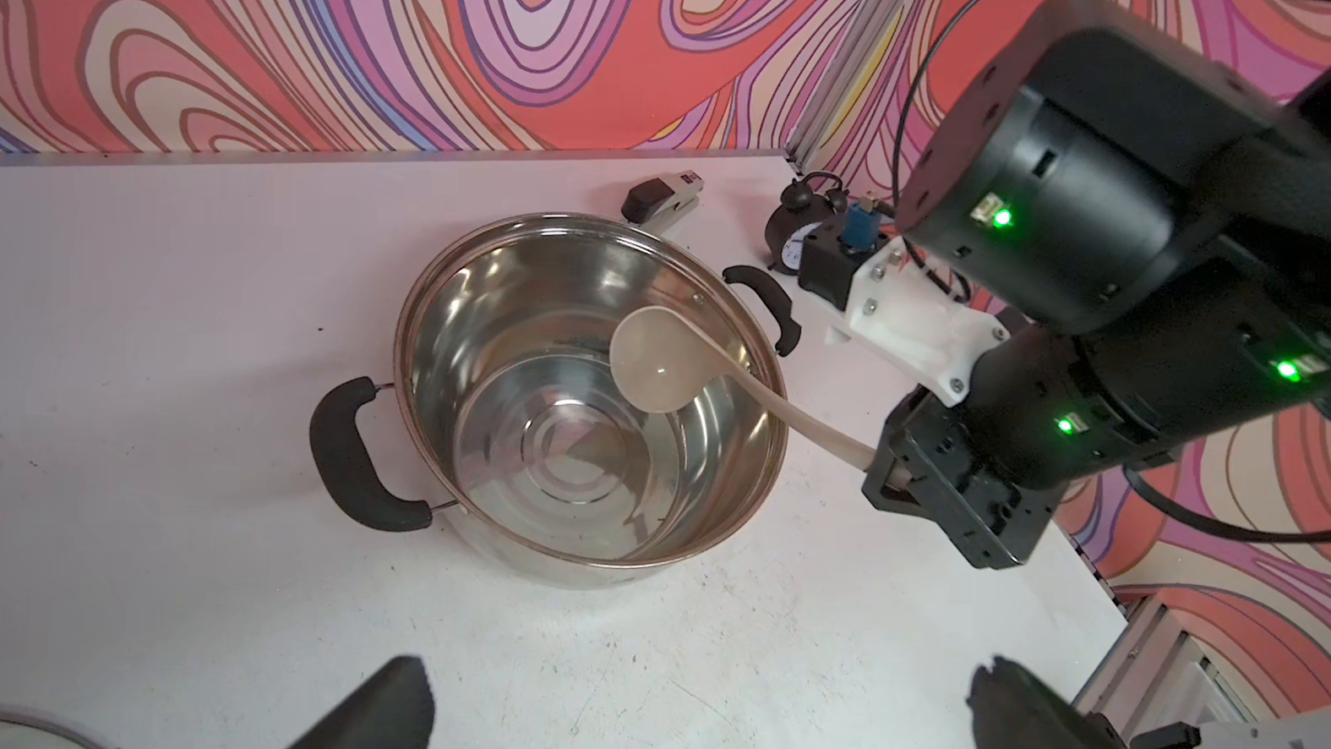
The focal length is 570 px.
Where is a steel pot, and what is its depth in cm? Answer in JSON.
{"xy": [597, 492], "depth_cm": 44.9}
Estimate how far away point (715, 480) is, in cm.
45.5
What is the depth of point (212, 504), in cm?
34.7
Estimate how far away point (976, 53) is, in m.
0.690
